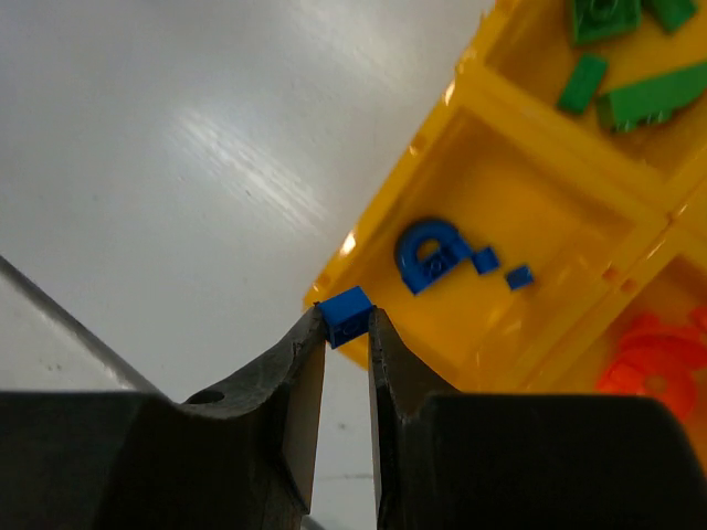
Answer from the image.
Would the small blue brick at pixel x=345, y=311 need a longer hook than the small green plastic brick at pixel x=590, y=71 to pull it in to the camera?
no
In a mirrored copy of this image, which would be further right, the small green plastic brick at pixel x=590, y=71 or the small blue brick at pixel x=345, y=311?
the small blue brick
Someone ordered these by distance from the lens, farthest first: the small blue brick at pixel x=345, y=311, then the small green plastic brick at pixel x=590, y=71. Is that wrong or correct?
wrong
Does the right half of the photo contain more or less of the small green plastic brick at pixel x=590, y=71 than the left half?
more
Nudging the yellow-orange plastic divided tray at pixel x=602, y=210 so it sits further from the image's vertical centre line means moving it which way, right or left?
right
